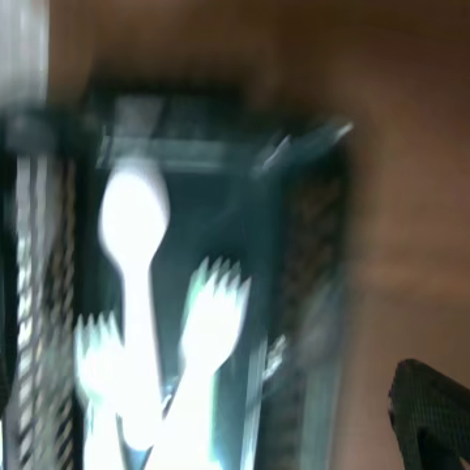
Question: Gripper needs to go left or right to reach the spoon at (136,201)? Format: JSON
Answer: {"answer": "left"}

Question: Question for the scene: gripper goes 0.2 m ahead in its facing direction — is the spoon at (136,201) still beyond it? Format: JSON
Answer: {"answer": false}

